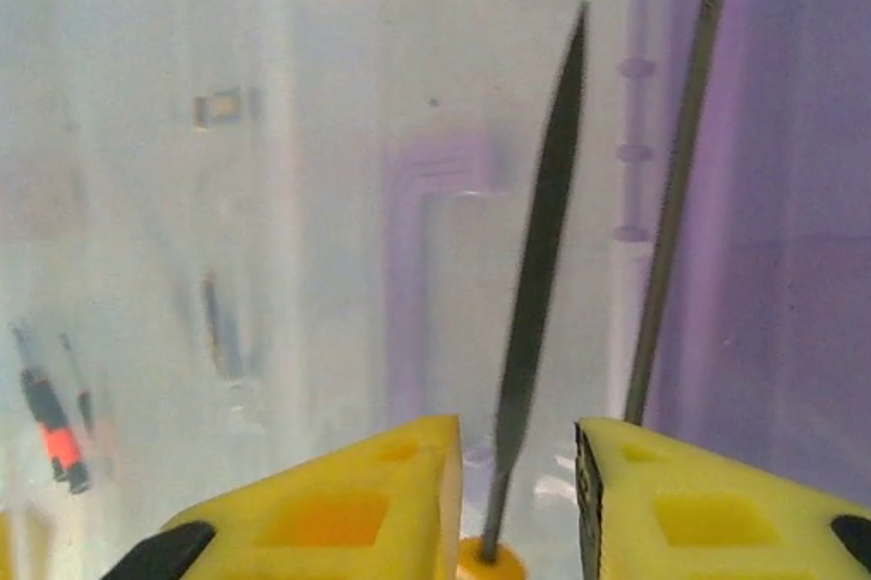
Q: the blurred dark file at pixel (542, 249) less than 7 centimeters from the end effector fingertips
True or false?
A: True
